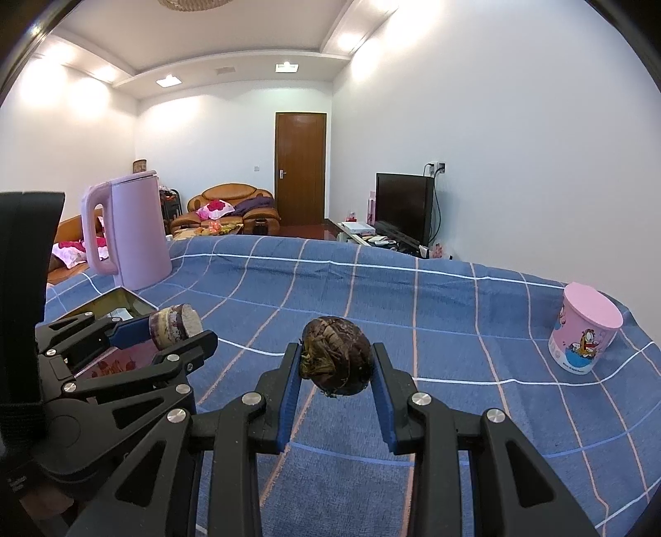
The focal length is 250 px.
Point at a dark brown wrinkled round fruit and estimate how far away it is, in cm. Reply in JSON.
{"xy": [336, 357], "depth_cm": 10.2}
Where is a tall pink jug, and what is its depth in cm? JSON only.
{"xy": [139, 262], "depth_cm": 36.7}
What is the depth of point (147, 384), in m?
0.087
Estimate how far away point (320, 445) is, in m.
0.158
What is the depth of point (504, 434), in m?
0.051
